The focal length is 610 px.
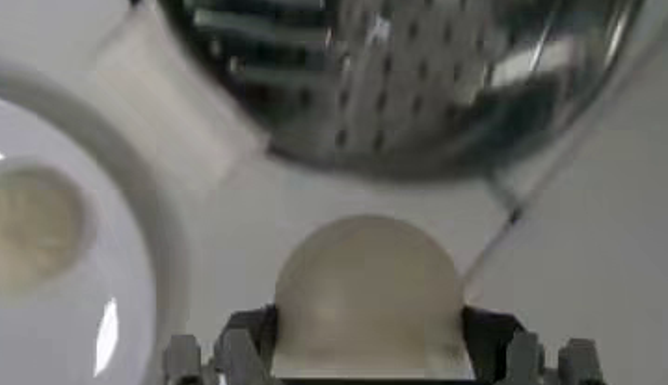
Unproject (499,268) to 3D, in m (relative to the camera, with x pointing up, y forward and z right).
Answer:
(-0.074, 0.594, 0.162)

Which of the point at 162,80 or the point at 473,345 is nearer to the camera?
the point at 473,345

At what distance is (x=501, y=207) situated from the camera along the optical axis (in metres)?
0.593

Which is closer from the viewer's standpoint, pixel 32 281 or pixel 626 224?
pixel 32 281

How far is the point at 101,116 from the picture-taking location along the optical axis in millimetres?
456

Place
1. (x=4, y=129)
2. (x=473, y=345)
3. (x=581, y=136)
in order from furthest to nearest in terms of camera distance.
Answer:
(x=581, y=136) → (x=4, y=129) → (x=473, y=345)

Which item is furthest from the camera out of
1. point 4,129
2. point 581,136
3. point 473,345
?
point 581,136

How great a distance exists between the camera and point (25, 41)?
43.3 centimetres

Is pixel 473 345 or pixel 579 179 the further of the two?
pixel 579 179

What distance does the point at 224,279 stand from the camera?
1.660 feet

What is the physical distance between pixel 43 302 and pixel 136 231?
0.083 meters

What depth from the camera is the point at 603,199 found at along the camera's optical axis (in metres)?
0.632

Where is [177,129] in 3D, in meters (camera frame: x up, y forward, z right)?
(0.050, 0.477, -0.122)

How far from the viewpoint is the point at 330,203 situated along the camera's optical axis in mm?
529

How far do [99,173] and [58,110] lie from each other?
0.054 meters

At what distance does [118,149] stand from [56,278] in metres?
0.105

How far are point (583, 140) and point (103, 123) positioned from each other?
45.7 cm

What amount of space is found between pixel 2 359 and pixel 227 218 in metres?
0.193

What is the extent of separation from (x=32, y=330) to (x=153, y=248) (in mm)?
104

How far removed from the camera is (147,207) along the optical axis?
0.477 meters

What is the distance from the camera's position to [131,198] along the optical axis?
0.472 meters

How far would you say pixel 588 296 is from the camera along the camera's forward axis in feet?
2.075

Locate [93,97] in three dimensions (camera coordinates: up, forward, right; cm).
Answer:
(7.1, 45.2, -17.8)
